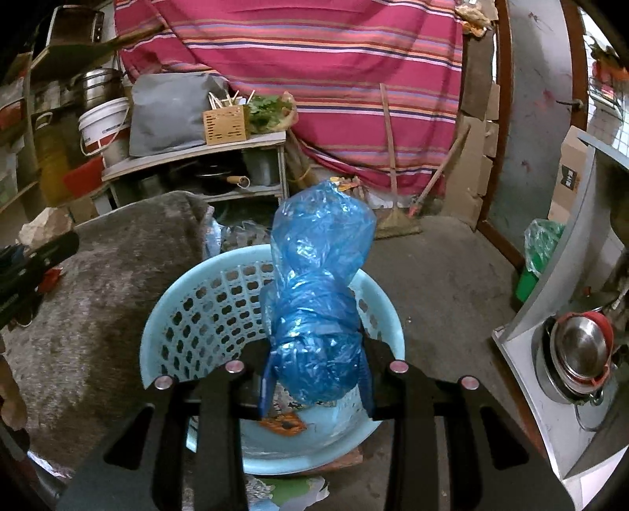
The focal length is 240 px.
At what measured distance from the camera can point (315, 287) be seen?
104 millimetres

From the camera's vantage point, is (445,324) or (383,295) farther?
(445,324)

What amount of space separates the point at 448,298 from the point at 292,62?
49.31 inches

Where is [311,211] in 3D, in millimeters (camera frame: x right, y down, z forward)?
(-2, -27, 140)

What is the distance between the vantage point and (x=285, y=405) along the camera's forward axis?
0.32m

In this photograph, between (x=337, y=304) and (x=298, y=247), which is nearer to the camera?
(x=337, y=304)

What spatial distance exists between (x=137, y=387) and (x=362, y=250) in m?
0.22

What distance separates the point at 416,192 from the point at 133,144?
154.4 centimetres

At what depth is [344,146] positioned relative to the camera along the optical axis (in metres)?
1.14

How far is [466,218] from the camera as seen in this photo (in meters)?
1.34

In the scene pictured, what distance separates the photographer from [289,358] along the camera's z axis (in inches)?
3.24

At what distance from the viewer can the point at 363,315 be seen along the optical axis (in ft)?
0.85

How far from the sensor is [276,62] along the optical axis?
32.35 inches

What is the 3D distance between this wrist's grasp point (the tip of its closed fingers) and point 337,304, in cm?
3.7

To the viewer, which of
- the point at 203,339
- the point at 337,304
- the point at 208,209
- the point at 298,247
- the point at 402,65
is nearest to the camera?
the point at 337,304

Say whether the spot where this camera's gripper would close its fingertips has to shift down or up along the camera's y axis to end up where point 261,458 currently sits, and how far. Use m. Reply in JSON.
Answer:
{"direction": "down", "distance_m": 0.094}

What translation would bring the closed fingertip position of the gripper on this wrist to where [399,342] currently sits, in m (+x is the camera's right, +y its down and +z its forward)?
(0.070, 0.035, 0.059)

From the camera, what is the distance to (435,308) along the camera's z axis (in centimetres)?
86.3

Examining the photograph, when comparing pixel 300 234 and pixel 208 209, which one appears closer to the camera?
pixel 300 234

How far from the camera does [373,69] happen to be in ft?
2.96

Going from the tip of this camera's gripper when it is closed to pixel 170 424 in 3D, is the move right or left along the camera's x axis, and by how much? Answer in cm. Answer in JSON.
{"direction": "left", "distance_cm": 4.1}

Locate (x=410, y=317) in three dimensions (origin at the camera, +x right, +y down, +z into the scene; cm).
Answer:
(35.5, 22.1, 83.9)

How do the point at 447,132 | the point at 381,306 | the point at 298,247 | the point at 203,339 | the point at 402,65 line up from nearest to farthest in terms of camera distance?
the point at 298,247, the point at 381,306, the point at 203,339, the point at 402,65, the point at 447,132

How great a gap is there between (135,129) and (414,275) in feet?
4.70

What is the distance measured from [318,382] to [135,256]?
357 millimetres

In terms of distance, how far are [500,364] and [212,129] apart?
1.31 metres

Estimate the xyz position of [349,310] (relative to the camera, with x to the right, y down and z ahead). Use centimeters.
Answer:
(1.4, 2.2, 10.0)
